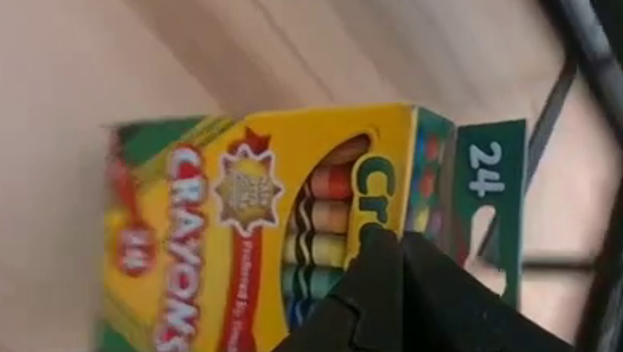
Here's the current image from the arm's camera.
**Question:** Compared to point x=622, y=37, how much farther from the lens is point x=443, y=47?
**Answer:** I'd say 154 millimetres.

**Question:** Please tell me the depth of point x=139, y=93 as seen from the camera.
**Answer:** About 200 millimetres.

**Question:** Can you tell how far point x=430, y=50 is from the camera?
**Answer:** 307 millimetres.

